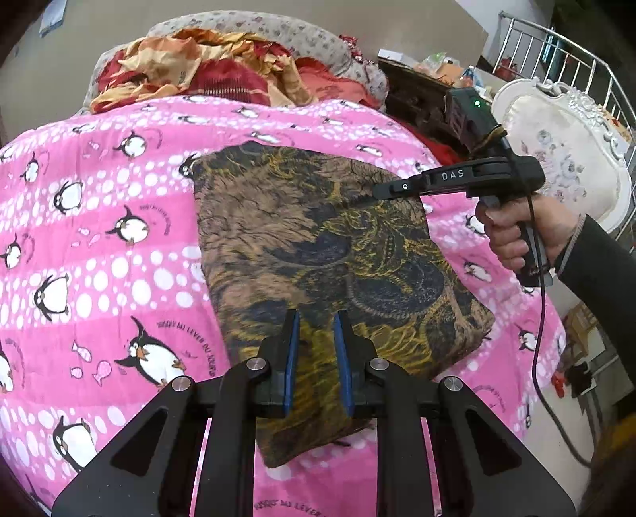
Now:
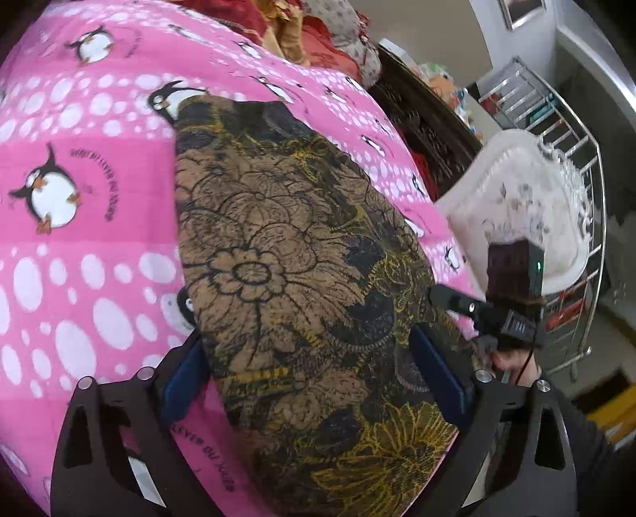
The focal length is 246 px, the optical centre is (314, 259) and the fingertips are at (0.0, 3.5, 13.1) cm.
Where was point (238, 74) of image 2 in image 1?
[233, 137]
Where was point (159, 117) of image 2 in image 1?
[188, 179]
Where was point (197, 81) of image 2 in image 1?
[205, 150]
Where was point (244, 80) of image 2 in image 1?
[238, 140]
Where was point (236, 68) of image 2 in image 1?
[232, 133]
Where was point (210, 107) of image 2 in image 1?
[203, 162]
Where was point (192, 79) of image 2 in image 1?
[202, 150]
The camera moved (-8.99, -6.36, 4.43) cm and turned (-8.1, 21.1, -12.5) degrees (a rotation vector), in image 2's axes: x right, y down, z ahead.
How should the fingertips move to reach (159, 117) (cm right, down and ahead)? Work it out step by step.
Match in image 1: (188, 179)
Lens distortion: too large to triangulate
Depth by eye ≈ 11.4 cm
Right of the camera ≈ -9.9 cm
Down from the camera ≈ -9.0 cm
Offset = (right, down, depth) - fingertips = (-9.9, -9.0, 11.4) - (0.0, 3.5, 13.1) = (-9.9, -12.5, -1.7) cm
Between the fingers? no
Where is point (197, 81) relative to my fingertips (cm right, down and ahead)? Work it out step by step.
Match in image 1: (205, 150)
Lens distortion: too large to triangulate
Depth by eye ≈ 13.6 cm
Right of the camera ≈ -9.1 cm
Down from the camera ≈ -13.7 cm
Offset = (right, down, depth) - fingertips = (-9.1, -13.7, 13.6) - (0.0, 3.5, 13.1) = (-9.1, -17.2, 0.5) cm
Between the fingers? no
